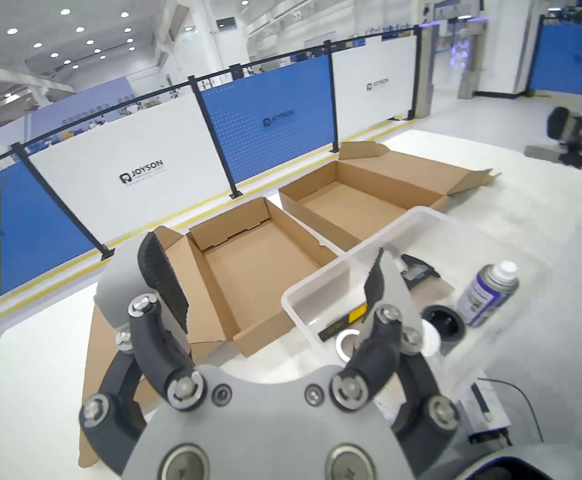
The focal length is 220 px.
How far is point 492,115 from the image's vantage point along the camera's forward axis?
2799 mm

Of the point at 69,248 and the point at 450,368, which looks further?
the point at 69,248

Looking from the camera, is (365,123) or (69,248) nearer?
(69,248)

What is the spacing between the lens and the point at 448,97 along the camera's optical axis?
3667 millimetres

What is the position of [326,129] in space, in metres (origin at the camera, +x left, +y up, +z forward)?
(-0.651, 1.457, 2.775)

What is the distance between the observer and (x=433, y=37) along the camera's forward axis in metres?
2.683

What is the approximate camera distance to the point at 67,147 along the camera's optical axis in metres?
1.655

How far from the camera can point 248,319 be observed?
1.277 ft

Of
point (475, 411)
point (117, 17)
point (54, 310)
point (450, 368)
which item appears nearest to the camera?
point (475, 411)

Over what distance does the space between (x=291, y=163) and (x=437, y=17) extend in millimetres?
3332

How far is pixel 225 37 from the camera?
2714mm

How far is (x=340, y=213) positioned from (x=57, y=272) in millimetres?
2972

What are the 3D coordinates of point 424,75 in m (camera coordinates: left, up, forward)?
(-2.197, 2.457, 3.004)

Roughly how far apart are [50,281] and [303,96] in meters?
3.329

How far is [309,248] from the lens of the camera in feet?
1.503

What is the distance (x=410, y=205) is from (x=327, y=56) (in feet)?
8.813

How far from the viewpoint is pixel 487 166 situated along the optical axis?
1.911 ft
